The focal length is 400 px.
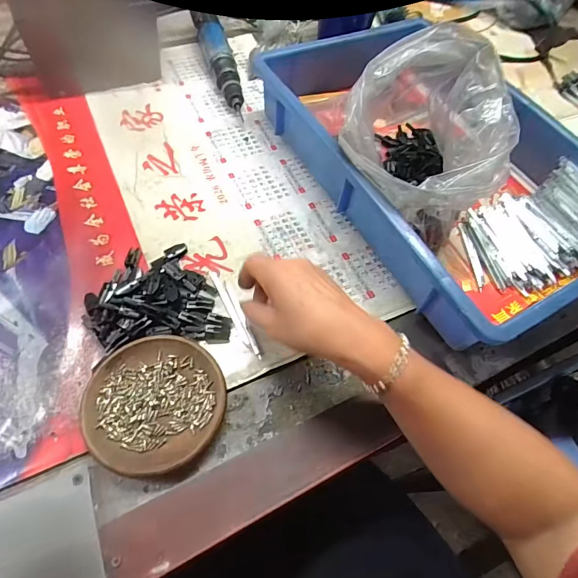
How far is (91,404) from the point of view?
329 millimetres

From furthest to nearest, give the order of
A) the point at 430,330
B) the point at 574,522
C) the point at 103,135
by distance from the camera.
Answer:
the point at 103,135 → the point at 430,330 → the point at 574,522

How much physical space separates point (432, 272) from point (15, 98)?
1.837 feet

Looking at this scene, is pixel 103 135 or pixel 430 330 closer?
pixel 430 330

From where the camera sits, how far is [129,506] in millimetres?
309

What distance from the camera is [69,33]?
0.490 metres

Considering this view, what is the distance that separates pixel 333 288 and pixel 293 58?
0.347 metres

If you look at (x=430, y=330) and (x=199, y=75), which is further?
(x=199, y=75)

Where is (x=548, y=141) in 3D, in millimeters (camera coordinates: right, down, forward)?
(310, -176, 475)

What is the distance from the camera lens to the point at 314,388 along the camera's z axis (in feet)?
1.211

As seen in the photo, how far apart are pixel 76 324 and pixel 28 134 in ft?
0.918

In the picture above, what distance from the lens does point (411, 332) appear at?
1.342 ft

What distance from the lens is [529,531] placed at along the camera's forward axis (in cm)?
29.1

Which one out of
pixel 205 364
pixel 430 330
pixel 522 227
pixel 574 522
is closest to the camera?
pixel 574 522

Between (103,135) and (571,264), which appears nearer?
(571,264)

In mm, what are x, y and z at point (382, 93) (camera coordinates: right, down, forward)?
(93, -194, 395)

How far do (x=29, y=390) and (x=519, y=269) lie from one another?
1.629ft

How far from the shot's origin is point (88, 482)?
0.309 m

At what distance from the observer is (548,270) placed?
432mm

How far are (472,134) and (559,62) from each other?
0.458 m

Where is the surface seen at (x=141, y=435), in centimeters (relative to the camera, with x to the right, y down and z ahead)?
(-12.1, 12.0, 32.5)

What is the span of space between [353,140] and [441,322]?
0.199 m

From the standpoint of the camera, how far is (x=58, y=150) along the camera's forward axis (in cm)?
48.0
